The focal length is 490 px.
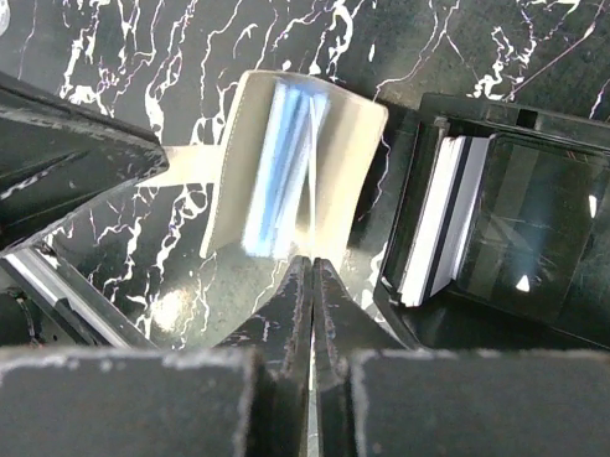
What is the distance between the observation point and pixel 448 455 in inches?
1.21

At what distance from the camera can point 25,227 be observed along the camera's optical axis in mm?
199

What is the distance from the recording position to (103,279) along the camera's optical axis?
435 millimetres

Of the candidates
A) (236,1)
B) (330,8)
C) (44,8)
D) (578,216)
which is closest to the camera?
(578,216)

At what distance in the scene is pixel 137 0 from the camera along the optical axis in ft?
1.202

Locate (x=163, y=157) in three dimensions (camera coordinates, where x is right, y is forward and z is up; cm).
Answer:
(-6.4, 22.1, 3.2)

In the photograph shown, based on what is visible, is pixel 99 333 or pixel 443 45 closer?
pixel 443 45

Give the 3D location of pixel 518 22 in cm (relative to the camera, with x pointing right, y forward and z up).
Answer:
(11.3, 24.7, 10.9)

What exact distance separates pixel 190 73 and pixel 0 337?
298mm

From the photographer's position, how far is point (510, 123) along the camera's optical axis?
186mm

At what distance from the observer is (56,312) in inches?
18.59

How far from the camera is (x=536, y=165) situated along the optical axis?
24.6cm

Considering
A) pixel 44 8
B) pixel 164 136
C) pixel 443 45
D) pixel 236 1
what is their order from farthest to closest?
pixel 44 8 → pixel 164 136 → pixel 236 1 → pixel 443 45

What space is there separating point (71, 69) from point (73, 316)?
0.225 m

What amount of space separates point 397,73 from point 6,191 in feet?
0.683

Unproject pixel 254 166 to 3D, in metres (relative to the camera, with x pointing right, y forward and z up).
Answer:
(-0.026, 0.254, 0.033)

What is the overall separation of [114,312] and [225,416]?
0.438 metres

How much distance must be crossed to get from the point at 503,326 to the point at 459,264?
41 mm

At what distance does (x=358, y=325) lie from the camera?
0.093 m

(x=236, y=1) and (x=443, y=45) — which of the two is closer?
(x=443, y=45)

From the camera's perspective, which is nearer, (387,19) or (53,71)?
(387,19)

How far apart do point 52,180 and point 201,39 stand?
187 mm

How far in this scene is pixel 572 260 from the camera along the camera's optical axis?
0.248 metres
